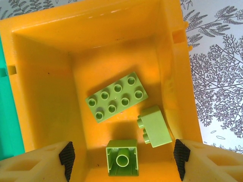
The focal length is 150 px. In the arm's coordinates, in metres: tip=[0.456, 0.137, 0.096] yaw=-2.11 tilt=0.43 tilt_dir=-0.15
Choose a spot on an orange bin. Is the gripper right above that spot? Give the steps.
Orange bin: pixel (41, 87)
Where the gripper would land: (135, 119)
Offset right in the picture ≈ -0.068 m
Offset up in the picture ≈ 0.038 m
Picture right, in the arm's axes = (cos(yaw), sin(yaw)) = (cos(-2.11), sin(-2.11)) = (-0.513, -0.858)
Picture up, in the arm's axes = (-sin(yaw), cos(yaw)) = (0.858, -0.513)
Move = offset right × picture right + offset up × picture up = -0.068 × (-0.513, -0.858) + 0.038 × (0.858, -0.513) = (0.067, 0.039) m
Goal = tip + move = (0.456, 0.137) + (0.067, 0.039) = (0.523, 0.176) m
Distance to move = √(0.067² + 0.039²) = 0.078 m
Lined up (within 0.02 m)? 0.078 ≥ 0.02, so no
